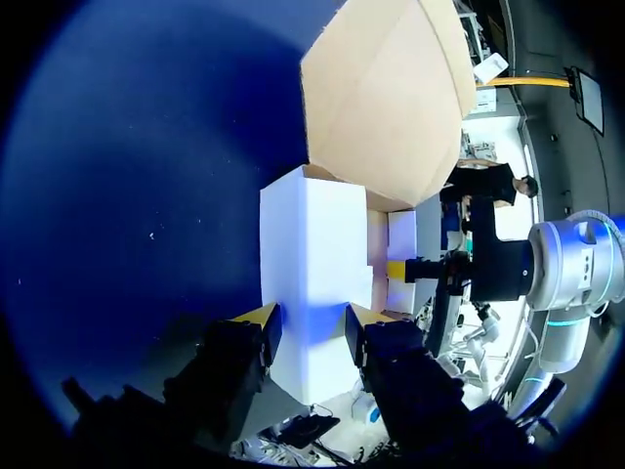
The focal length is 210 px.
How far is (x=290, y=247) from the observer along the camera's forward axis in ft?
0.34

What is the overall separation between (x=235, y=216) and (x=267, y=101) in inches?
3.50

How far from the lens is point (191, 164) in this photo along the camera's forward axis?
0.09 metres

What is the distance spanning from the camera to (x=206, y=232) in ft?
0.33

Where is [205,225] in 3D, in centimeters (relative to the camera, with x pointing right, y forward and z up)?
(-5.9, 10.1, 0.2)

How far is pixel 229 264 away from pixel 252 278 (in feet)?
0.06

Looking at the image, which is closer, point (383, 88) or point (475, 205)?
point (383, 88)

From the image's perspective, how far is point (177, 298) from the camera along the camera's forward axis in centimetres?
8.7

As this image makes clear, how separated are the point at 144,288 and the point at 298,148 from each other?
140 mm

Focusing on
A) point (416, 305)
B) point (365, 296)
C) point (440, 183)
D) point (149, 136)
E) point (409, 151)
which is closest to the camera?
point (149, 136)

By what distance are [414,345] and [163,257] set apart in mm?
122

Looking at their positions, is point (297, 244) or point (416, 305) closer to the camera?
point (297, 244)

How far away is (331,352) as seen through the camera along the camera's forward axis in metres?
0.11

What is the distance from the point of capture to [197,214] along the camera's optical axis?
9.8cm

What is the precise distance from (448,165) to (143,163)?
0.28 metres

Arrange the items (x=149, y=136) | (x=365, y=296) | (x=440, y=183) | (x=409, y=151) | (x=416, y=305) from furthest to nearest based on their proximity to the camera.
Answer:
(x=416, y=305), (x=440, y=183), (x=409, y=151), (x=365, y=296), (x=149, y=136)

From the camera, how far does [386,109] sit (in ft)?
0.35

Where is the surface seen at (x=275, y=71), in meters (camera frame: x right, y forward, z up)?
(-0.032, 0.133, 0.131)

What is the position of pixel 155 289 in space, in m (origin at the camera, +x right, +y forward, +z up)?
(-0.080, 0.079, -0.031)

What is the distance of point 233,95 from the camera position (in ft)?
0.36

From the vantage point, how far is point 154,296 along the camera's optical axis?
0.08 metres

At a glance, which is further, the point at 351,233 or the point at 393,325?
the point at 351,233

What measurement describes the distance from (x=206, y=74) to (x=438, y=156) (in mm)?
218
